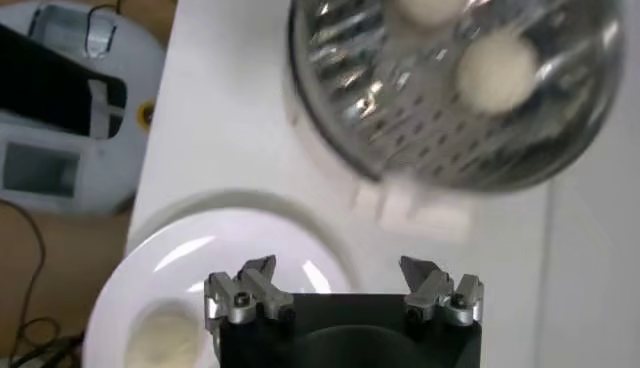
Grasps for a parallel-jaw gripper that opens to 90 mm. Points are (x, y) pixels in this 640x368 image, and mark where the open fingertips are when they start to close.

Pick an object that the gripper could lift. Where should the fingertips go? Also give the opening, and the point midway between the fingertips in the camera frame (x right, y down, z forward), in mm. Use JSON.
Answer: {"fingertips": [[487, 33], [497, 118]], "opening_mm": 87, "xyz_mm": [168, -109, 323]}

